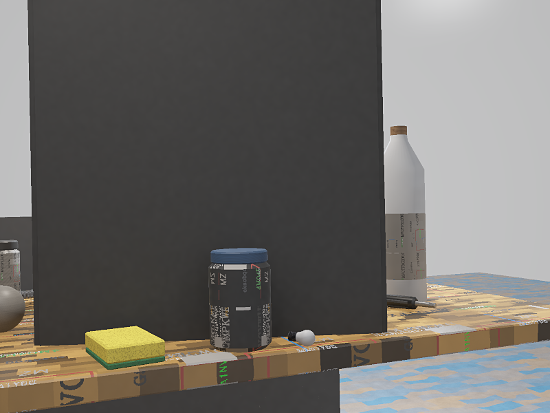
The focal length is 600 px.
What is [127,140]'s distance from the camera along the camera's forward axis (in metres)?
0.774

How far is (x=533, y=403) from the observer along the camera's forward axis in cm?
236.7

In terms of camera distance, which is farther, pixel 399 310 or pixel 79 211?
pixel 399 310

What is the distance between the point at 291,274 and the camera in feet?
2.595

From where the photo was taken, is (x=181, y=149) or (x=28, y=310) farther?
(x=28, y=310)

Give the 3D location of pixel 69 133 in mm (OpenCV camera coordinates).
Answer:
(-263, -94, 768)

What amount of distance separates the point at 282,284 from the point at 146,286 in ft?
0.580

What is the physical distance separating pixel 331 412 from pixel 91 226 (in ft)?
3.779

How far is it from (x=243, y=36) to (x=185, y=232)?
26.6cm

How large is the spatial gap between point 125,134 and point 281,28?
247 millimetres

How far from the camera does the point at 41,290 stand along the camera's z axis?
30.11 inches

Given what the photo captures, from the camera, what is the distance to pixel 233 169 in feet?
2.575

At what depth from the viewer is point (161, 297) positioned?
777 mm

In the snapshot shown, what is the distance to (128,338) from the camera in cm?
68.6

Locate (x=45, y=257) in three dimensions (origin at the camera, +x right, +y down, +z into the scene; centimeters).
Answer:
(-29.3, 6.5, 76.5)

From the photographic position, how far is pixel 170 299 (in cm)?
77.8

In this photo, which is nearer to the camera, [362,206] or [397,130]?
[362,206]
